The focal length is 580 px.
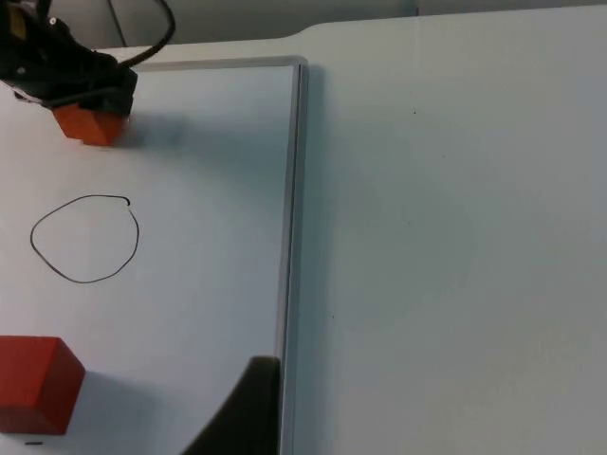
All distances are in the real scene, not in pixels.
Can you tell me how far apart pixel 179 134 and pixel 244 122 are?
67 millimetres

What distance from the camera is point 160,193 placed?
21.21 inches

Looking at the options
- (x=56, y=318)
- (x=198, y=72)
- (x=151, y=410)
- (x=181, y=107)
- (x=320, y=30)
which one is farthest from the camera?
(x=320, y=30)

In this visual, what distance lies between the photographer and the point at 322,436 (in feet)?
1.26

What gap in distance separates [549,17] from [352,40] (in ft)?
0.75

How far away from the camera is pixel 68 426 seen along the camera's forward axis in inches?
15.77

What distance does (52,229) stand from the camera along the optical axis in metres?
0.52

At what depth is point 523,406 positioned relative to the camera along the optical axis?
38.5 centimetres

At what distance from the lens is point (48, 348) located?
376mm

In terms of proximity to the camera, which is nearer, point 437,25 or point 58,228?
point 58,228

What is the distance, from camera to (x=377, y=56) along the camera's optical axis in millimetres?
665

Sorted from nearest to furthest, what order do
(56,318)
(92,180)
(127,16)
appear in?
1. (56,318)
2. (92,180)
3. (127,16)

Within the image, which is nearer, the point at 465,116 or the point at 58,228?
the point at 58,228

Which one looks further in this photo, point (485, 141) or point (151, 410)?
point (485, 141)

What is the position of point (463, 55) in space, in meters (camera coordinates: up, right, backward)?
(0.210, 0.179, -0.648)

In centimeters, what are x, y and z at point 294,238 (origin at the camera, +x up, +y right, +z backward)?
(0.5, -0.7, -49.4)

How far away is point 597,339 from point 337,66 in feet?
1.32

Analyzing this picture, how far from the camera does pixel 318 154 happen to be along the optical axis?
56.6 cm

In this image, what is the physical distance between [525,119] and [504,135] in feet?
0.10

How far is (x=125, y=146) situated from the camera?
588 mm

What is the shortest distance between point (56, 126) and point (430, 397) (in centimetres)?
47.5

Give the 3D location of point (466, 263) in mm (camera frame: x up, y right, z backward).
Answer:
(-16, 131, -464)

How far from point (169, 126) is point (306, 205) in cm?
18.5
